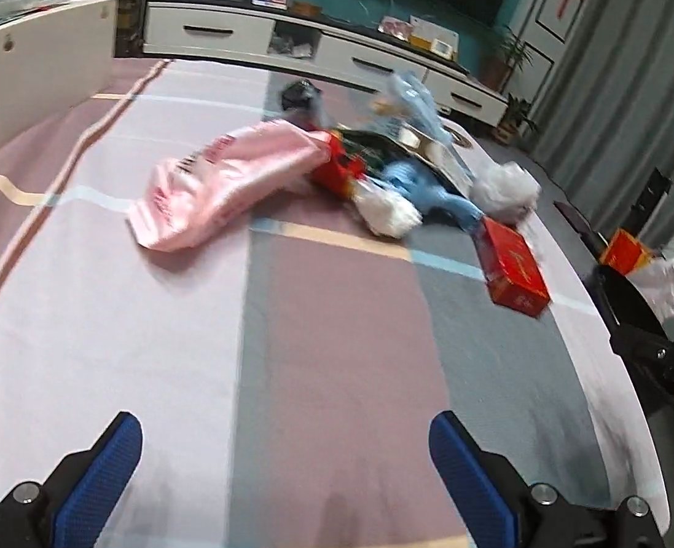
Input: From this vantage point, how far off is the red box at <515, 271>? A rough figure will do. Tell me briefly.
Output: Close to 29 cm.
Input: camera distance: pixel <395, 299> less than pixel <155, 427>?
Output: no
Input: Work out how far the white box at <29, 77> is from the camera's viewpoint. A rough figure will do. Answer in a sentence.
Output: It's roughly 22 cm from the lens.
